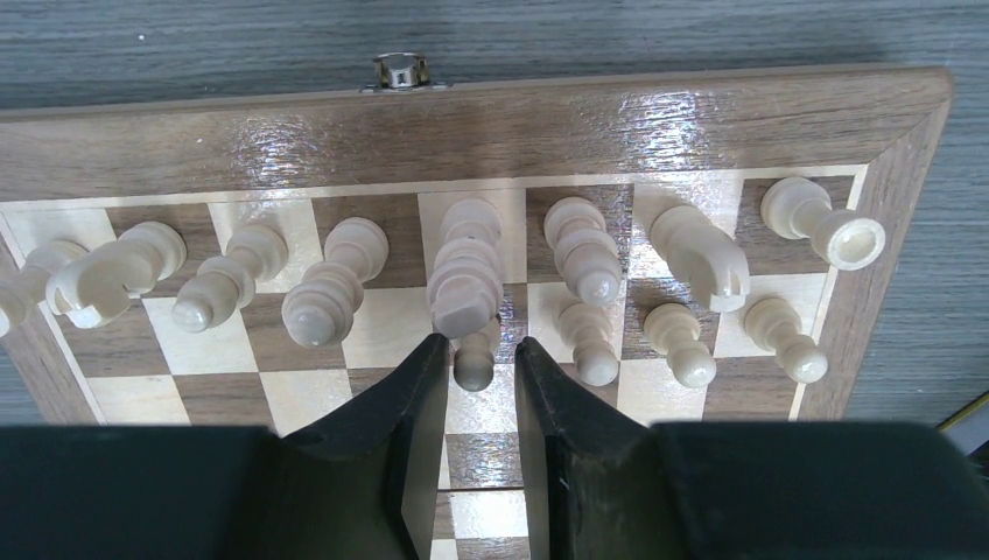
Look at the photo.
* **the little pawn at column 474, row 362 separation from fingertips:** 1 centimeter
